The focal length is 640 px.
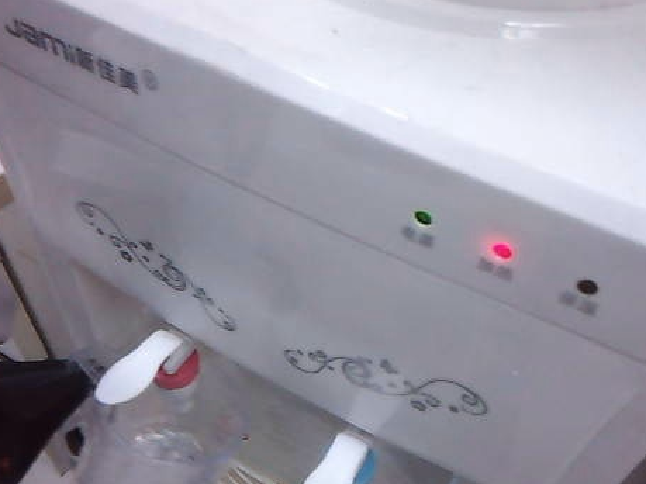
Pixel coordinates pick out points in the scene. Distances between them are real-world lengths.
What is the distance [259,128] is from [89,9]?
65 millimetres

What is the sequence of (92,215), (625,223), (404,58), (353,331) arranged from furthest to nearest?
1. (92,215)
2. (353,331)
3. (404,58)
4. (625,223)

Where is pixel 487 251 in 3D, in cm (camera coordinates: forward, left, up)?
(17.1, -4.5, -0.2)

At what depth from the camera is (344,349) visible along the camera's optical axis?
23.5 centimetres

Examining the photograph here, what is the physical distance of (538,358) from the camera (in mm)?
186

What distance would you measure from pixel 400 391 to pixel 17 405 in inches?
7.04

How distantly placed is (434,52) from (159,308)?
6.88 inches

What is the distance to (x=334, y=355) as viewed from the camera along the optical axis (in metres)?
0.241

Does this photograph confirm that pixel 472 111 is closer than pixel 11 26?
Yes

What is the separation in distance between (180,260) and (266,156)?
84 mm

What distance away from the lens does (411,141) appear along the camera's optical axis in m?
0.166

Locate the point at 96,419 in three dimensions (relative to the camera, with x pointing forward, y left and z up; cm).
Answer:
(29.2, 10.1, -7.9)

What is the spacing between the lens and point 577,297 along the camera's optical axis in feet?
0.540

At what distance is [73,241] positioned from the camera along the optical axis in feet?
1.003

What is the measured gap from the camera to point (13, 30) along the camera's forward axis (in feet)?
0.749

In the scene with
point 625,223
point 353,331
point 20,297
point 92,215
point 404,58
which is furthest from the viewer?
point 20,297

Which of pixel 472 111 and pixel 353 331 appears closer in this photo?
pixel 472 111

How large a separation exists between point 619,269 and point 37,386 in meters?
0.261

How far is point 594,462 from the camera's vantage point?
20.4cm

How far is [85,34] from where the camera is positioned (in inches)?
8.16

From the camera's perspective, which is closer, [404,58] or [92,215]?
[404,58]

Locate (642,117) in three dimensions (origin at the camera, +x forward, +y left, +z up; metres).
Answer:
(0.172, -0.088, 0.034)

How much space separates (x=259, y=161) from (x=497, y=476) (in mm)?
147
